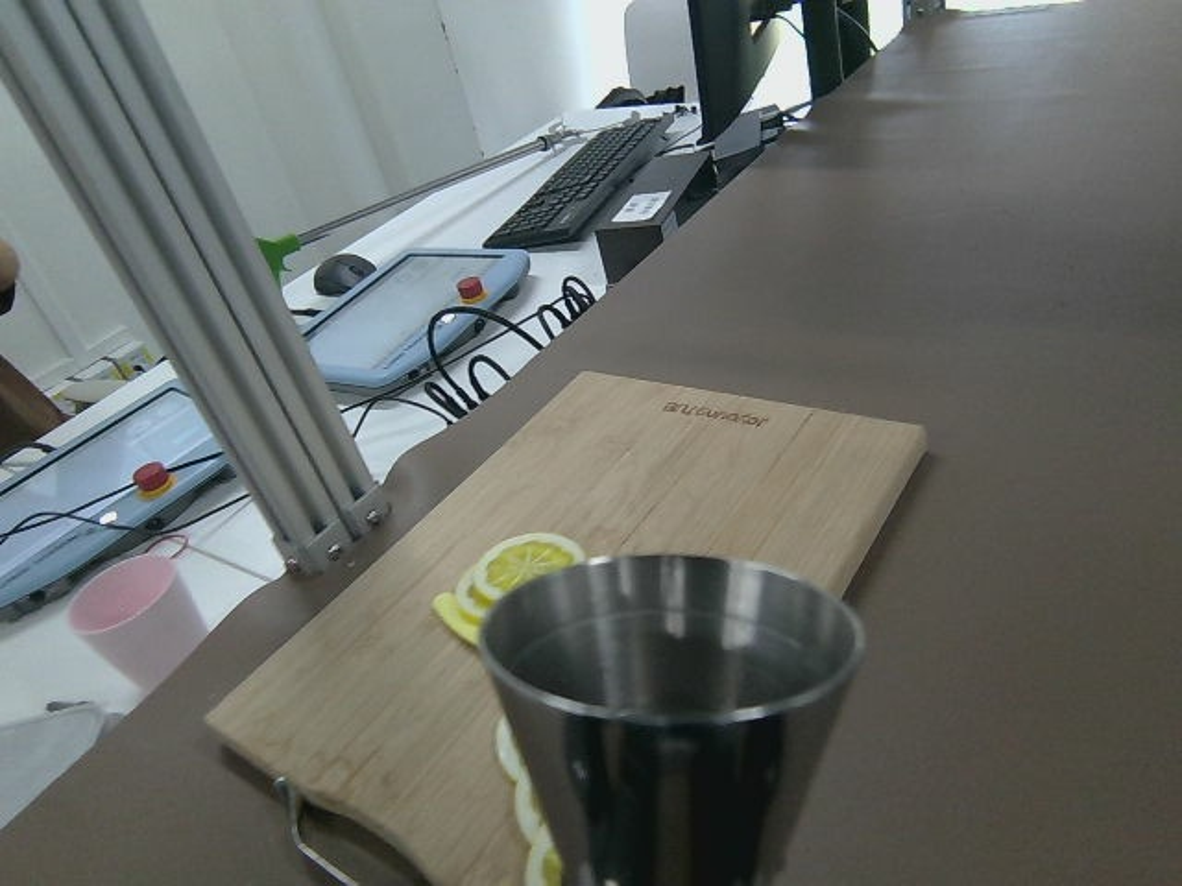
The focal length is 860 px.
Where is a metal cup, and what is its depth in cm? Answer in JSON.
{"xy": [671, 687], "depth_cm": 12.7}
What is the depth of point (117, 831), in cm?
39.0
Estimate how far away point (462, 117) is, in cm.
228.6
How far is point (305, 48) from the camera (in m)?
2.314
